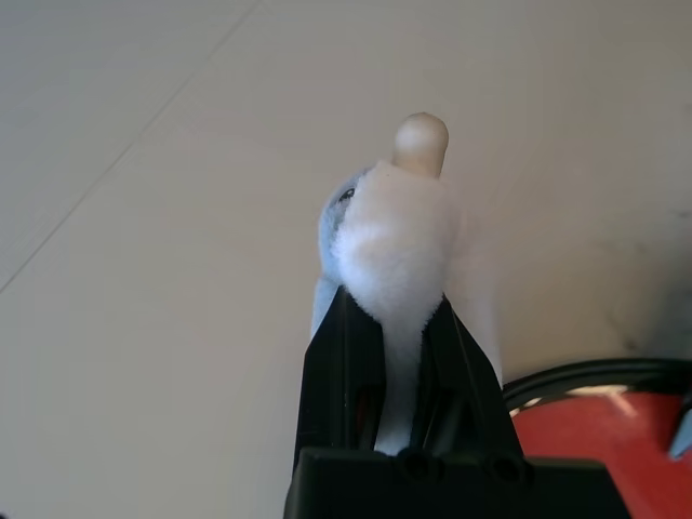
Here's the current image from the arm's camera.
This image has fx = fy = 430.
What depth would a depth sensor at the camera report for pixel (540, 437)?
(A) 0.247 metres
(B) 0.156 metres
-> (B) 0.156 metres
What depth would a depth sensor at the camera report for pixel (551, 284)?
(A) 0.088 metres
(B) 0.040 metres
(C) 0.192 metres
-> (C) 0.192 metres
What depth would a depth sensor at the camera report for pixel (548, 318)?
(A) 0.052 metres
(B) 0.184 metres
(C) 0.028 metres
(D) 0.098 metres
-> (B) 0.184 metres
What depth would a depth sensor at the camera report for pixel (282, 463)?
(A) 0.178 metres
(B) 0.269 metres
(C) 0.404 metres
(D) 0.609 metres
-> (A) 0.178 metres
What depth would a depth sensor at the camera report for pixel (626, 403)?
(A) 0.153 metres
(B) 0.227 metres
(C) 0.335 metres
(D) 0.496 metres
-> (A) 0.153 metres
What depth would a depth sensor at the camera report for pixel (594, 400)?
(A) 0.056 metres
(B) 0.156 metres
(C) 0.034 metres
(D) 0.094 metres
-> (B) 0.156 metres
